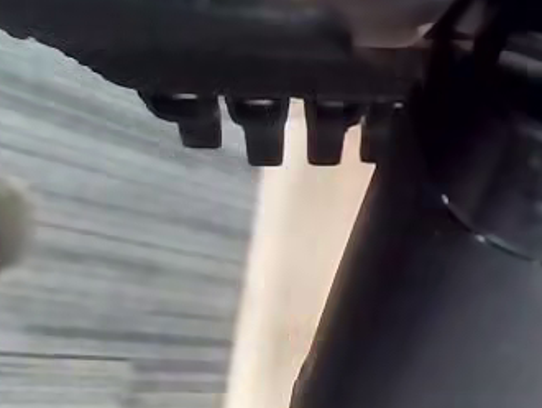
- estimated depth of the spot at column 68, row 375: 50 cm
- which farther the spot at column 41, row 357 or the spot at column 252, row 84: The spot at column 41, row 357
- range to the spot at column 207, row 106: 13 cm
- nearer the camera, the spot at column 238, row 74 or the spot at column 288, row 267: The spot at column 238, row 74
